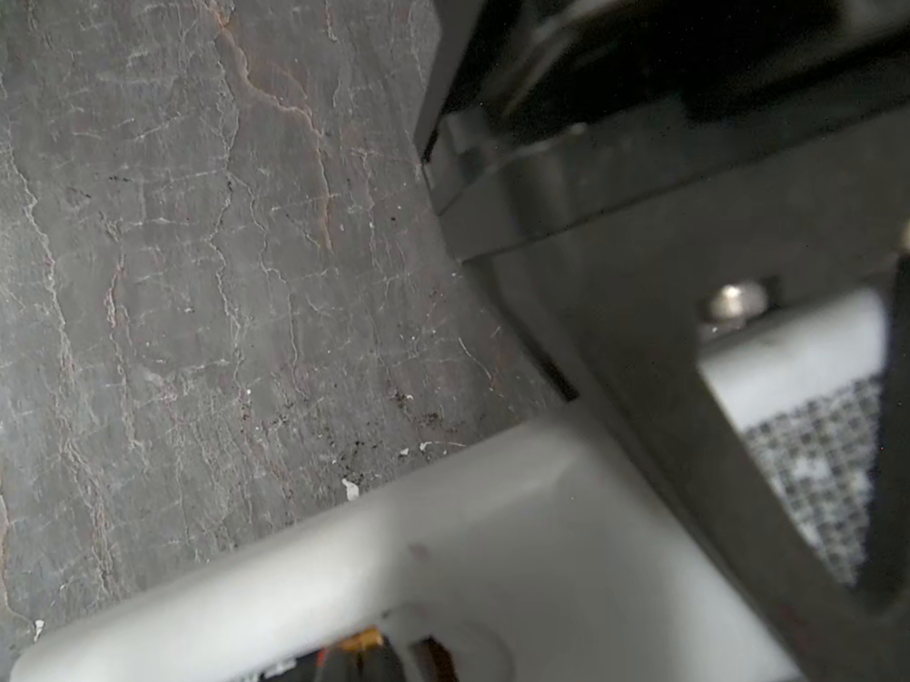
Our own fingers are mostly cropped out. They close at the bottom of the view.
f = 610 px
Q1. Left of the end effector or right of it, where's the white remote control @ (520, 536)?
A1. Pretty sure it's right.

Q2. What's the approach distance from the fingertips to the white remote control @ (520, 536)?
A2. 8 mm more.

